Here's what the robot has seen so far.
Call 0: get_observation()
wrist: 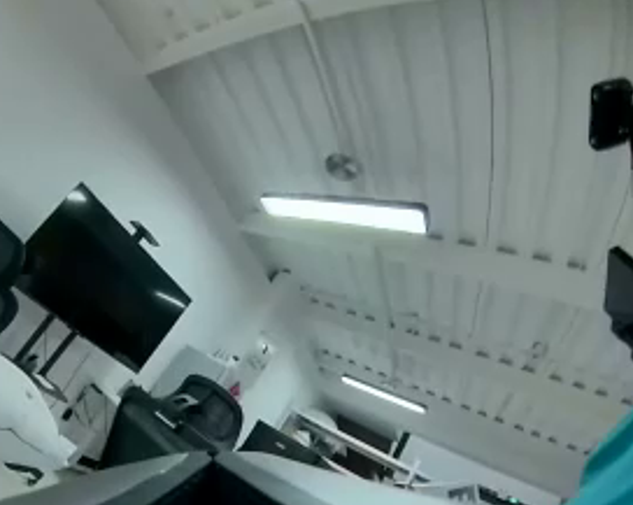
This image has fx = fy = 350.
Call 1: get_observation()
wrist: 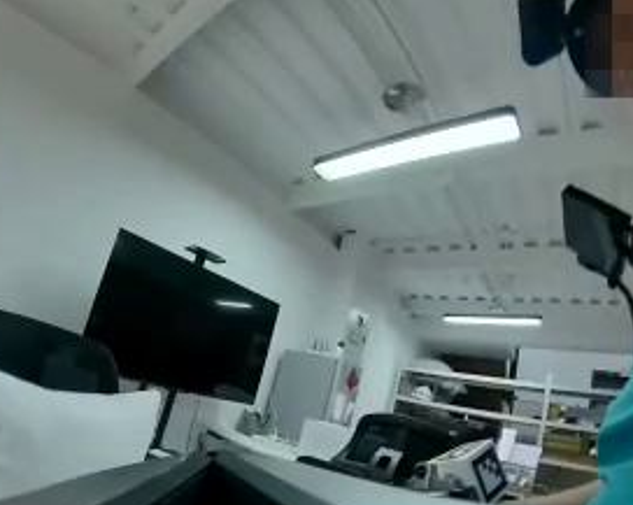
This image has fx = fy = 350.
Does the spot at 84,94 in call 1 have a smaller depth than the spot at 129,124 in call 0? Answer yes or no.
yes

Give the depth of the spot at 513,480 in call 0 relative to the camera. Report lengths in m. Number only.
4.50

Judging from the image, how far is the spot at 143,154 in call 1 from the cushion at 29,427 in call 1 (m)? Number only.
2.07

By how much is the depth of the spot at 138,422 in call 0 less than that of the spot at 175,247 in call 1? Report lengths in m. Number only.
1.25

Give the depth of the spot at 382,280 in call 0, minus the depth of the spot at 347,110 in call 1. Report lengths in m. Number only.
0.92

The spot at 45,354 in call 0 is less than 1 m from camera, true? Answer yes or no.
no

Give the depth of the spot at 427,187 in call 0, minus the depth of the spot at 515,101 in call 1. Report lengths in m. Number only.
0.39

